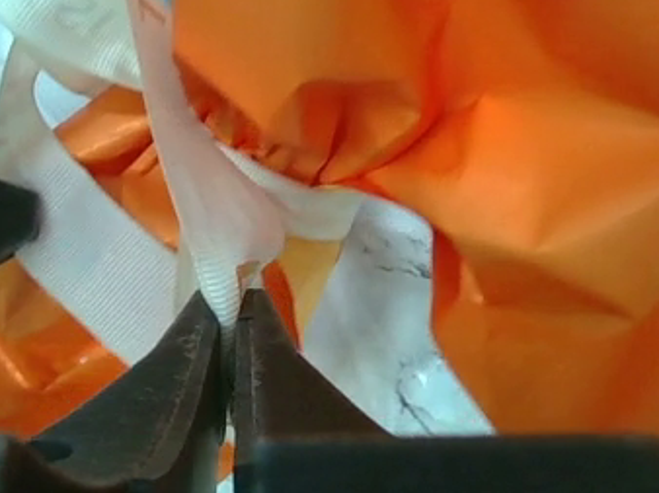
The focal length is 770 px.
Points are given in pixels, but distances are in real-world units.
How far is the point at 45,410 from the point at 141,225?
6.3 cm

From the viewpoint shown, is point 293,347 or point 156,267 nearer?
point 293,347

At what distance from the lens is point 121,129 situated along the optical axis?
16.3cm

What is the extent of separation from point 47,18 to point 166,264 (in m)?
0.06

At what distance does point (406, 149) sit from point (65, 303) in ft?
0.27

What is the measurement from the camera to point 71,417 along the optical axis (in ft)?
0.28

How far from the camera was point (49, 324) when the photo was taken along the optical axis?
18.6cm

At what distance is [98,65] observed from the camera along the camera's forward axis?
0.15m

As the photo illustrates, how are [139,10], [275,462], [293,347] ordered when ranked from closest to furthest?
[275,462] → [293,347] → [139,10]

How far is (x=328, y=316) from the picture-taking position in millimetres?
243

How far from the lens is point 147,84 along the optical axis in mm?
147

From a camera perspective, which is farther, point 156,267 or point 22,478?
point 156,267

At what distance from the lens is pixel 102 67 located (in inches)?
6.07

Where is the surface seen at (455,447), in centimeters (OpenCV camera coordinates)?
(0.5, 0.9, 3.5)

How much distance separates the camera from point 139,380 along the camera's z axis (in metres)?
0.10

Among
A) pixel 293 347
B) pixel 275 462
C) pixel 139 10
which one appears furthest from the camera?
pixel 139 10

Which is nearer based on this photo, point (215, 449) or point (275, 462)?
point (275, 462)

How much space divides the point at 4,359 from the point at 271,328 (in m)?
0.10

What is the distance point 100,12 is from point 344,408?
0.339 feet

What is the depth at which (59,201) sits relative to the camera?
167mm

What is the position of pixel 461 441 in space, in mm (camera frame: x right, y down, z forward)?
(6, 9, 35)

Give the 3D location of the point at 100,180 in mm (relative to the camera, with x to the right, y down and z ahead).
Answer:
(-52, -15, 168)

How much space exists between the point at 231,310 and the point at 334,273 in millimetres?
107
